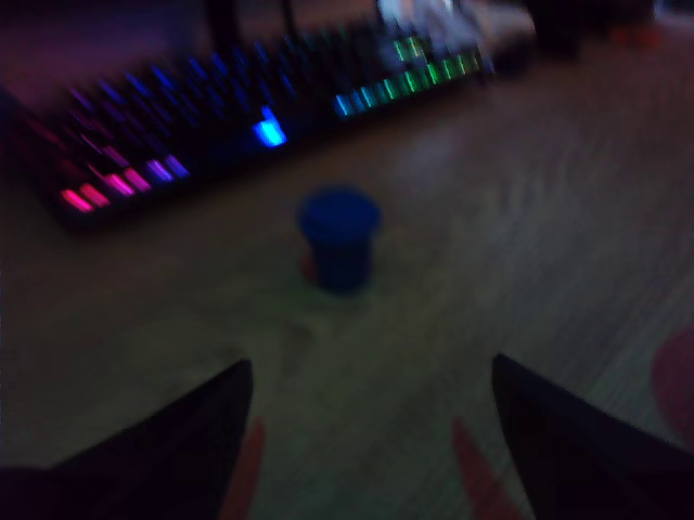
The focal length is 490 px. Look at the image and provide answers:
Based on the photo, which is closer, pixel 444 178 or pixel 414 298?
pixel 414 298

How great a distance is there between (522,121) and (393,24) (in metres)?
0.17

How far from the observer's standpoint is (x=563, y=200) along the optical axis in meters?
0.29

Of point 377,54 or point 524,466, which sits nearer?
point 524,466

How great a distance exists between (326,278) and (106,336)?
0.328ft

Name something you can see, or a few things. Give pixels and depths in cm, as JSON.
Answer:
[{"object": "lit keyboard", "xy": [218, 130], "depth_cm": 30.6}, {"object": "table", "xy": [542, 217], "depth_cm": 27.4}]

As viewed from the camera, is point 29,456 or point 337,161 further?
point 337,161

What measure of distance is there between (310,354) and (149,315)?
0.265 feet

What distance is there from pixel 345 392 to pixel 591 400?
0.09 m

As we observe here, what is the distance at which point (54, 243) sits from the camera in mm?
276

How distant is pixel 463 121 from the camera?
38.3 centimetres

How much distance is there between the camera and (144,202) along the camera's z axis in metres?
0.28

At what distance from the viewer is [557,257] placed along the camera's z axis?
0.804ft

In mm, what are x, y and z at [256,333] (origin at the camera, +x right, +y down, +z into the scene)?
(-41, 30, 213)

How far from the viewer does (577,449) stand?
8.5 centimetres

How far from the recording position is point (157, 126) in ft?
1.01

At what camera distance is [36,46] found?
14.53 inches

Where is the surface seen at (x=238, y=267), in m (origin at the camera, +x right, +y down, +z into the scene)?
(-0.058, 0.002, 0.251)
